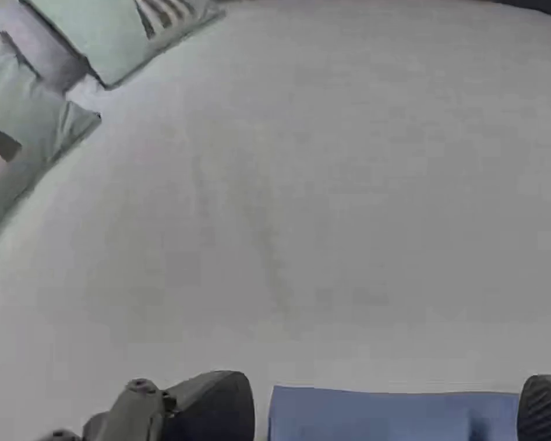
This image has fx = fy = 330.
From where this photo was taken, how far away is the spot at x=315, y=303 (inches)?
7.4 inches, roughly.
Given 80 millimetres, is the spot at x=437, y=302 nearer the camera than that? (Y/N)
N
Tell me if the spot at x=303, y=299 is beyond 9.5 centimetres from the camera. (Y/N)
Y
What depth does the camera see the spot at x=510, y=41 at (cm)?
The spot at x=510, y=41 sits about 44.3 centimetres away.
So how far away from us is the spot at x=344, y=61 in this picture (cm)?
Its depth is about 42.2 centimetres.
